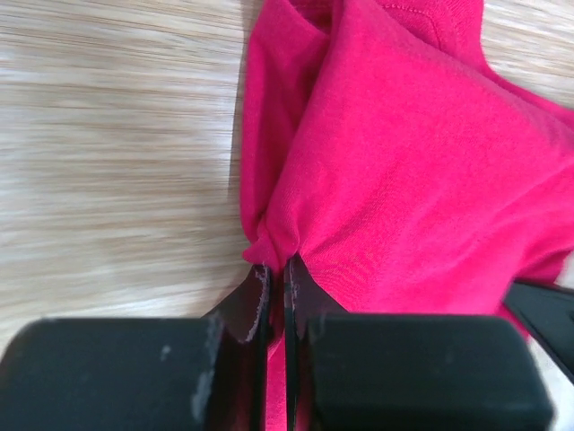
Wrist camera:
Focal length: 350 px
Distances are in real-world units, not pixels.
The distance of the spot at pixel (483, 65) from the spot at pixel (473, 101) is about 2 centimeters.
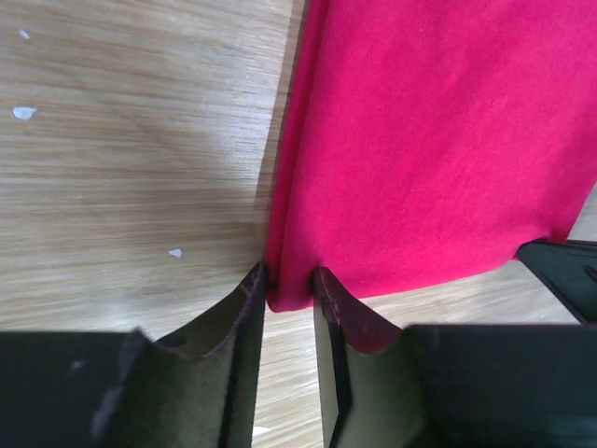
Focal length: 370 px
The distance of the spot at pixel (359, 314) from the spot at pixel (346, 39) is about 8 centimeters.
